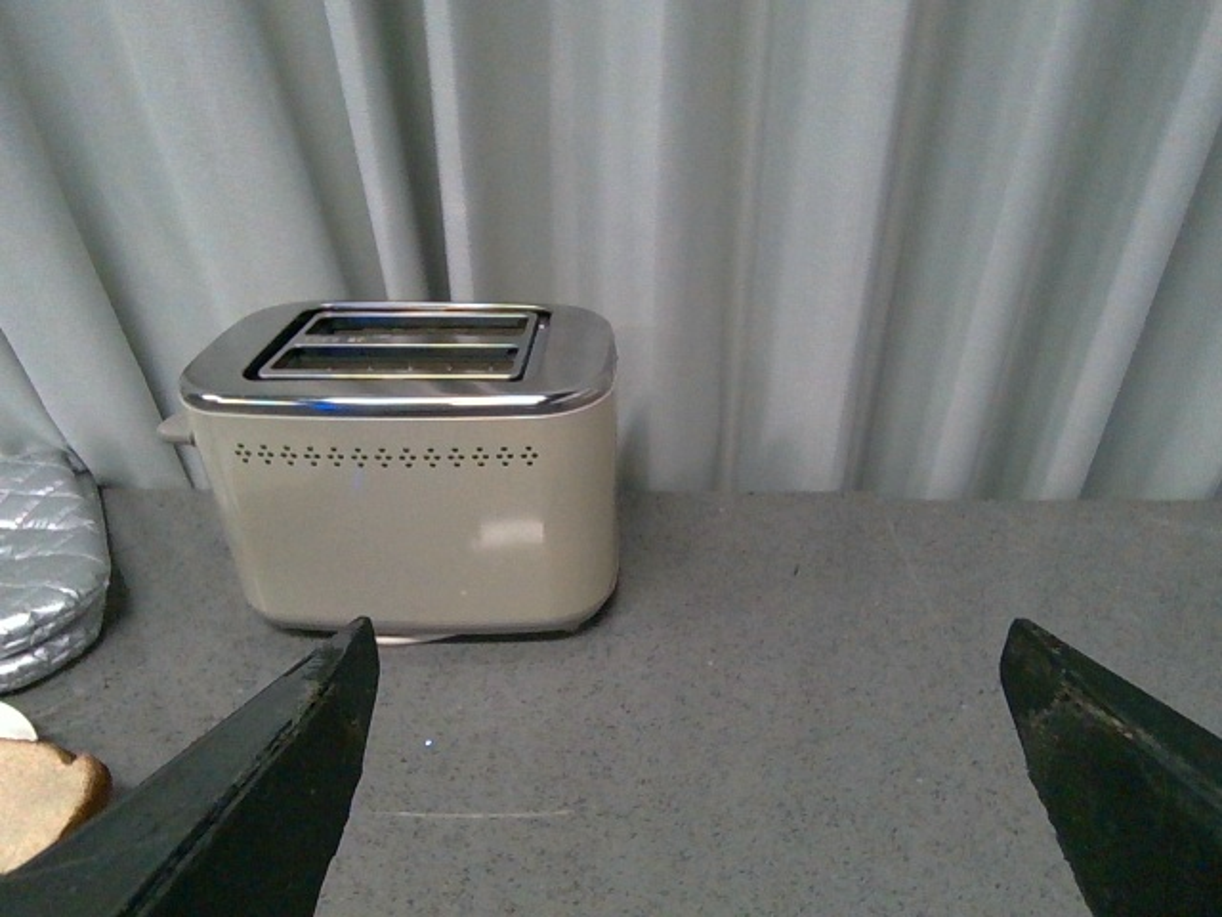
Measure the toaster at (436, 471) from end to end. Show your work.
Real size ~ 23.8 cm
Endpoints: (207, 471), (615, 471)
Apparent size = 615 - 207 = 408 px
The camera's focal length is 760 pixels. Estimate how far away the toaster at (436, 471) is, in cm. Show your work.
Depth = focal length * real size / apparent size = 760 * 23.8 / 408 = 44.3 cm
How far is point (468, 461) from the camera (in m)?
0.421
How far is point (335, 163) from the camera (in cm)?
55.3
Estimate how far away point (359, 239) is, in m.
0.581
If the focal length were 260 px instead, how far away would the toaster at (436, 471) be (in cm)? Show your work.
Depth = focal length * real size / apparent size = 260 * 23.8 / 408 = 15.2 cm
